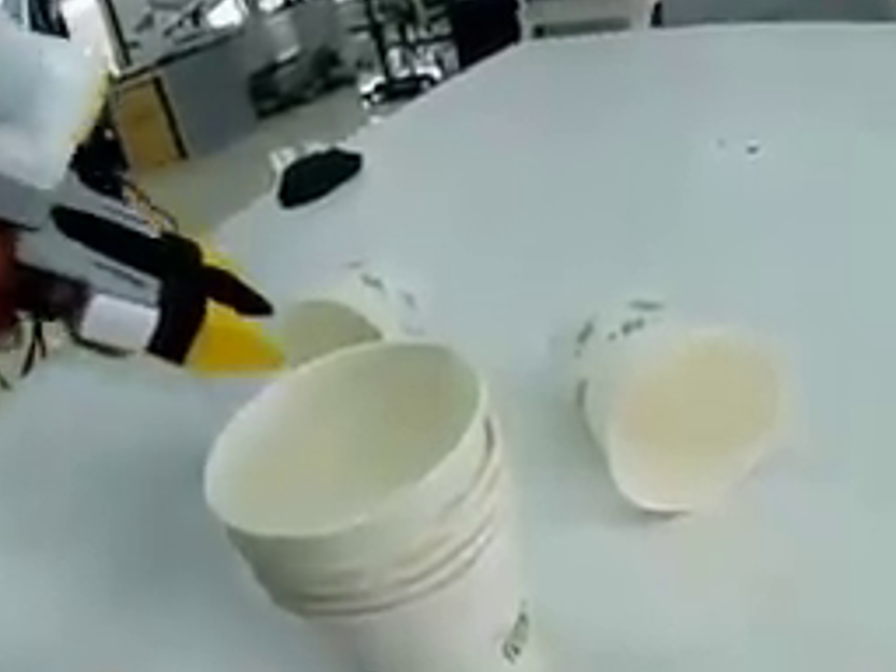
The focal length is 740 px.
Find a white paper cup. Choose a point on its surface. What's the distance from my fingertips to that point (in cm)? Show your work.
Where the fingertips would meet: pixel (581, 653), depth ≈ 12.8 cm
White paper cup: pixel (680, 400), depth ≈ 26.2 cm
Ahead = object depth − fingertip depth = 26.2 − 12.8 = 13.4 cm
Right of the fingertips ≈ 4.7 cm
Down from the fingertips ≈ -3.8 cm
Distance = √(ahead² + right² + down²) = √(13.4² + 4.7² + (-3.8)²) = 14.7 cm
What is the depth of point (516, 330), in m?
0.413
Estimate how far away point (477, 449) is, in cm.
16.6
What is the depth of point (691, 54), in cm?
87.8
